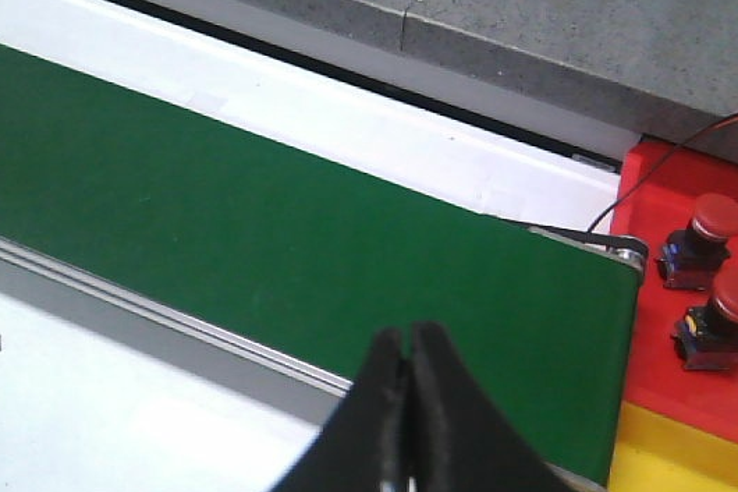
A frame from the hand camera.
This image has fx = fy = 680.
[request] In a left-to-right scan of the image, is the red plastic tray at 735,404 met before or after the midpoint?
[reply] after
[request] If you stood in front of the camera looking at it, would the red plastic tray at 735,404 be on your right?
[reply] no
